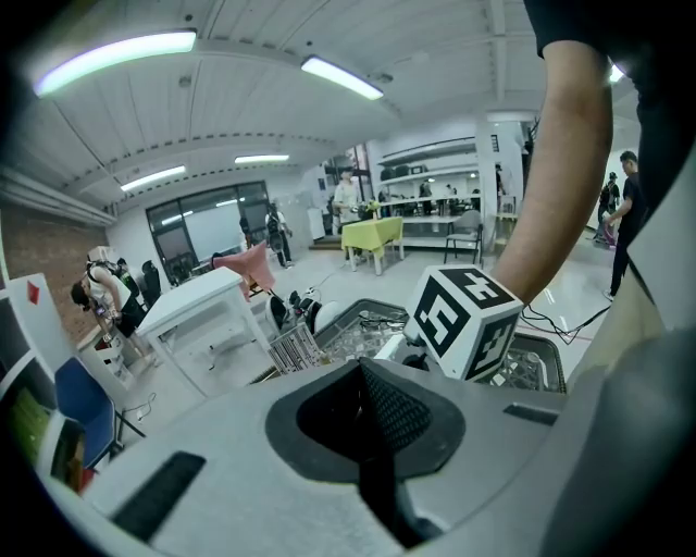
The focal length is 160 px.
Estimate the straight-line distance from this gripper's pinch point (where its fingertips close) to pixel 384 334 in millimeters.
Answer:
355

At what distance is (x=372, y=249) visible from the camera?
7.291ft

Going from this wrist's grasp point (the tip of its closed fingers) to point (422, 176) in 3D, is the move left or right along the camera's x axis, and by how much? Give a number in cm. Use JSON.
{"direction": "right", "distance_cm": 117.2}

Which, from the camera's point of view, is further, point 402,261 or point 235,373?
point 402,261

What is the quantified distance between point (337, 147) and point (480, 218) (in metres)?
3.969

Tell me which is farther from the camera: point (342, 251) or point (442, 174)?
point (342, 251)

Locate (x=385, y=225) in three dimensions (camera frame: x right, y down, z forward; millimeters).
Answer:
(448, -759, 2244)

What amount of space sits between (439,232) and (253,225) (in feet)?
17.025

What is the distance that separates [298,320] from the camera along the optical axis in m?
1.141

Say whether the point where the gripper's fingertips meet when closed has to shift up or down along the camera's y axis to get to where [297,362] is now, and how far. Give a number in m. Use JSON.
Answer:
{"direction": "down", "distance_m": 0.105}

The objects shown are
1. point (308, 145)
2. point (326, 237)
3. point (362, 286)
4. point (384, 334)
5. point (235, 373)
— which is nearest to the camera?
point (384, 334)

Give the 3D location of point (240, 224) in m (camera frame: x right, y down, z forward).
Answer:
(-1.900, -0.918, 2.369)

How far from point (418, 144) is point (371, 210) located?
6970 millimetres

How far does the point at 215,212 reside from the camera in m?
3.584

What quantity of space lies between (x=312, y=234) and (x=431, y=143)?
6710mm

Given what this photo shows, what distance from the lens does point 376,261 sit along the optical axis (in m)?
2.298

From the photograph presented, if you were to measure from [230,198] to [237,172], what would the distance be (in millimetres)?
774

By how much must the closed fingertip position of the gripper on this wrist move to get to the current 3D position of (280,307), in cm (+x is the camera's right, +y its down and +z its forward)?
(-69.3, 20.9, 132.5)

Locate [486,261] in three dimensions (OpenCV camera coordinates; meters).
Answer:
(2.076, -0.275, 2.156)

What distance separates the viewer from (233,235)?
13.474ft

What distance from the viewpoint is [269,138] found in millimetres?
2499

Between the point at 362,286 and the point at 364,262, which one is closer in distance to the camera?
the point at 362,286

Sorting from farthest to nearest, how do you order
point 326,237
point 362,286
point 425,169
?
point 326,237, point 425,169, point 362,286

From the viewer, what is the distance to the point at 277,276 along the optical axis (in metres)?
3.185

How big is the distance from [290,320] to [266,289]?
89.4 centimetres

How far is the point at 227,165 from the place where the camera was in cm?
303.0

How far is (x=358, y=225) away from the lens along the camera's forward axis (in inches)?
87.53
